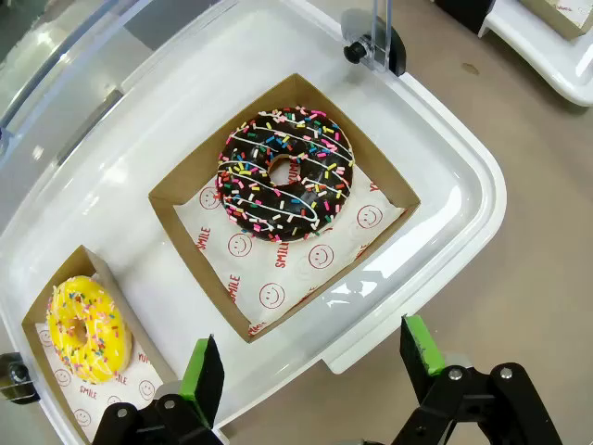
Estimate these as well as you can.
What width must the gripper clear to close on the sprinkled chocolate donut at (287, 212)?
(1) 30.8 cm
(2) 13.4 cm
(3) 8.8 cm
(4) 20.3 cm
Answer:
(3)
